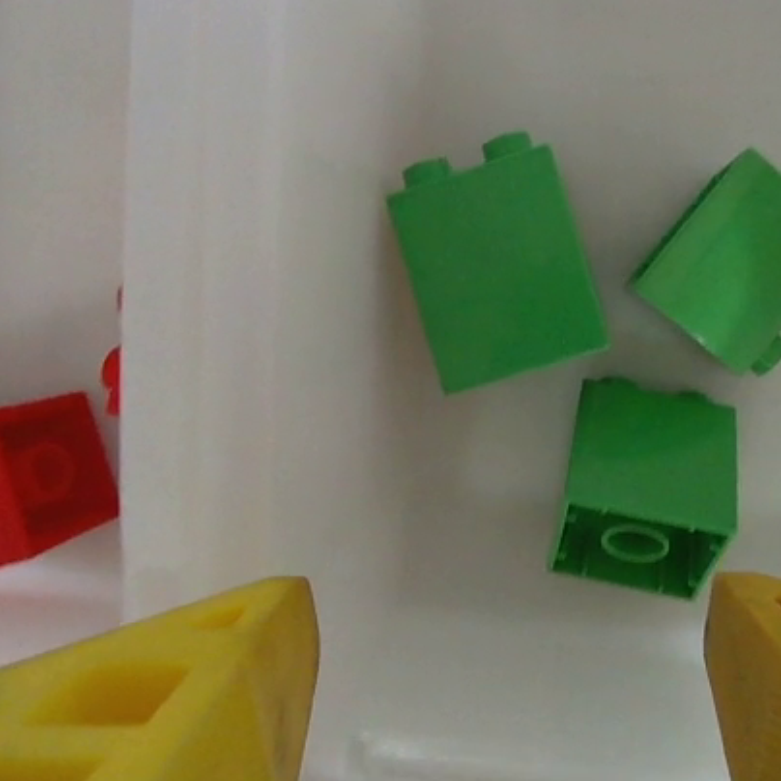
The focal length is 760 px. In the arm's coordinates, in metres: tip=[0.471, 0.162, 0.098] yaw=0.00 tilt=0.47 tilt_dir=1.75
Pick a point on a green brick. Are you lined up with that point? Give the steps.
Green brick: at (749, 260)
Where the gripper would land: (540, 490)
Offset right in the image ≈ 0.040 m
Offset up in the image ≈ 0.048 m
Image right, in the arm's axes = (cos(yaw), sin(yaw)) = (cos(0.00), sin(0.00)) = (1.000, 0.000)
Image up, in the arm's axes = (-sin(yaw), cos(yaw)) = (0.000, 1.000)
Move = offset right × image right + offset up × image up = 0.040 × (1.000, 0.000) + 0.048 × (0.000, 1.000) = (0.040, 0.048) m
Target = tip + move = (0.471, 0.162) + (0.040, 0.048) = (0.511, 0.210) m
Length of the move = √(0.040² + 0.048²) = 0.062 m
Lined up (within 0.02 m)? 0.062 ≥ 0.02, so no
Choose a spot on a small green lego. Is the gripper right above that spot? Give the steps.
Small green lego: at (650, 503)
Where the gripper would land: (540, 490)
Offset right in the image ≈ 0.021 m
Offset up in the image ≈ 0.004 m
Image right, in the arm's axes = (cos(yaw), sin(yaw)) = (cos(0.00), sin(0.00)) = (1.000, 0.000)
Image up, in the arm's axes = (-sin(yaw), cos(yaw)) = (0.000, 1.000)
Move = offset right × image right + offset up × image up = 0.021 × (1.000, 0.000) + 0.004 × (0.000, 1.000) = (0.021, 0.004) m
Target = tip + move = (0.471, 0.162) + (0.021, 0.004) = (0.492, 0.166) m
Length of the move = √(0.021² + 0.004²) = 0.021 m
Lined up (within 0.02 m)? 0.021 ≥ 0.02, so no
